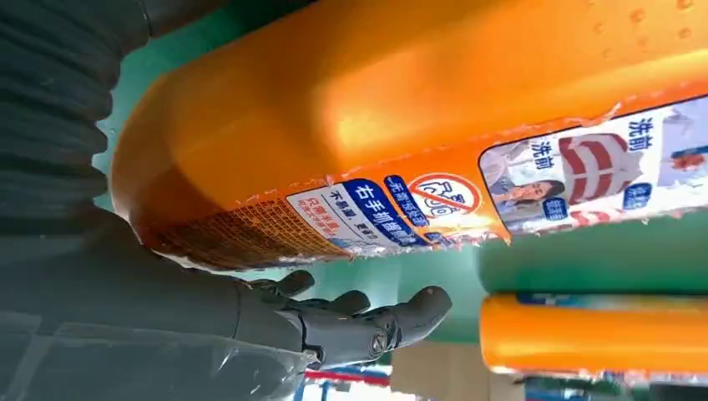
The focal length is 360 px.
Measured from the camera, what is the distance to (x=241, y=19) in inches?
4.71

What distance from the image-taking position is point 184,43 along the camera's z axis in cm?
13.2

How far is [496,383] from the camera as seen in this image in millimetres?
616

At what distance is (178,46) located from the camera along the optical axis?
0.134 m
